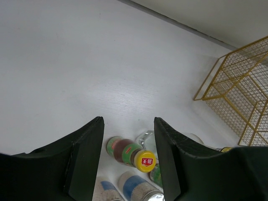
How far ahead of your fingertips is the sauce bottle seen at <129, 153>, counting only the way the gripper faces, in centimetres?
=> That'd be 2.7 cm.
